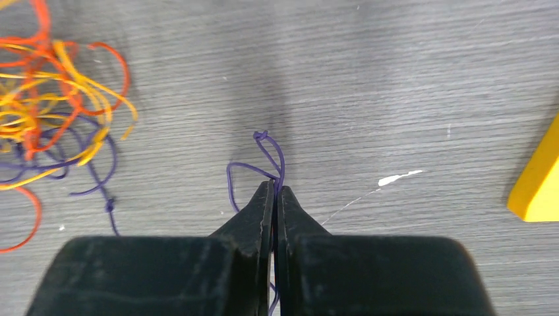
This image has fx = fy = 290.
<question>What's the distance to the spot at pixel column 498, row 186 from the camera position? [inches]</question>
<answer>Maybe 6.5 inches.</answer>
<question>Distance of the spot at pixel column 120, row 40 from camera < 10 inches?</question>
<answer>yes</answer>
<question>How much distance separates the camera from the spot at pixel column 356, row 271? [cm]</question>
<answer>Close to 3.2 centimetres.</answer>
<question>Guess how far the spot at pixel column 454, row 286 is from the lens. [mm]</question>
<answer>31 millimetres, roughly.</answer>
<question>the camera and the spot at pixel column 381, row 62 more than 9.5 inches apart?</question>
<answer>no</answer>
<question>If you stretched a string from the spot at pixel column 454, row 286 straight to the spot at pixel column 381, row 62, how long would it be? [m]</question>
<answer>Roughly 0.134 metres.</answer>
